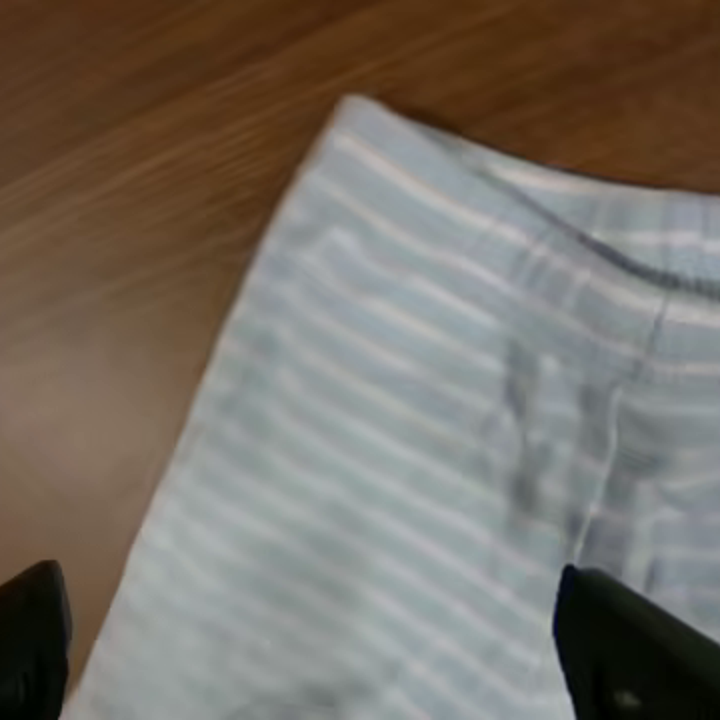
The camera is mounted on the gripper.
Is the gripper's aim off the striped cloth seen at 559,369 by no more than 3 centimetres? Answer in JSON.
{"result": false}
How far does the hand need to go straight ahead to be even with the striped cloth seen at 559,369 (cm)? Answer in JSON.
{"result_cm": 7}
